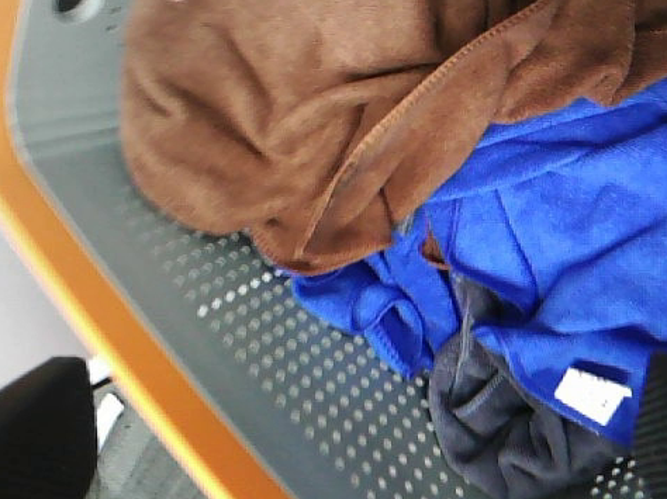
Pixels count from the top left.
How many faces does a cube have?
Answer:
Six faces
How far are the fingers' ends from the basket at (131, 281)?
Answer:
roughly 264 mm
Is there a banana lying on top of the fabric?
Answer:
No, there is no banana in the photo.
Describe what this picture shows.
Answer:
Brown, blue and dark grey cloths lie crumpled together in a grey basket with small holes in its bottom and an orange rim.
